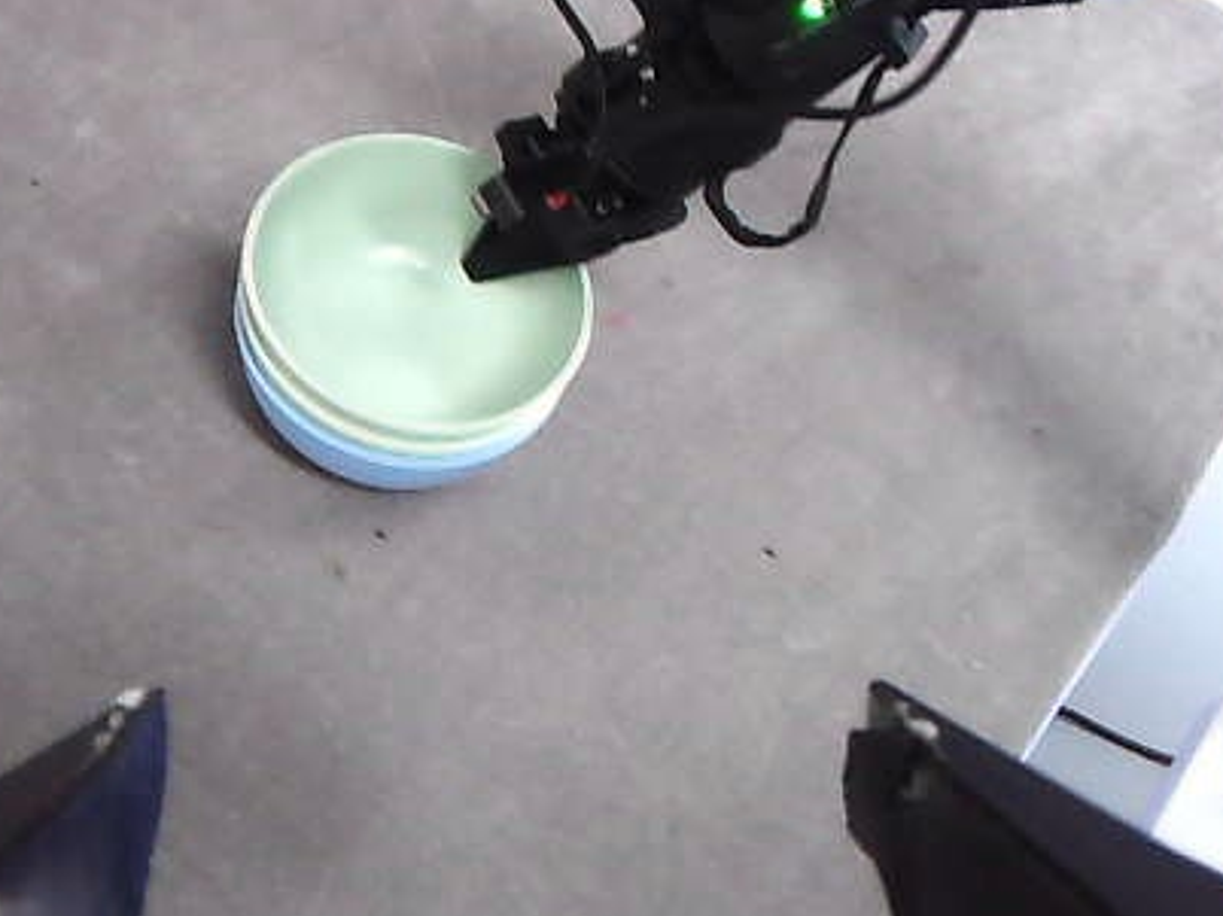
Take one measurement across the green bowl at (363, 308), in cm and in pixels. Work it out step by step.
True size ~ 13.2 cm
Edge pixels: (299, 162), (513, 419)
Apparent size = sqrt((513 - 299)**2 + (419 - 162)**2) = 334 px
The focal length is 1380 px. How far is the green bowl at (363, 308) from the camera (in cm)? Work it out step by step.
Depth = focal length * true size / apparent size = 1380 * 13.2 / 334 = 54.5 cm
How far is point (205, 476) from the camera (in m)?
0.575
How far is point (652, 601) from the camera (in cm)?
57.3
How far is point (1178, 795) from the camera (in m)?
0.554
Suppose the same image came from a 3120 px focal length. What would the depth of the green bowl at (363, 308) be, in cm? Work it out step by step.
Depth = focal length * true size / apparent size = 3120 * 13.2 / 334 = 123.3 cm
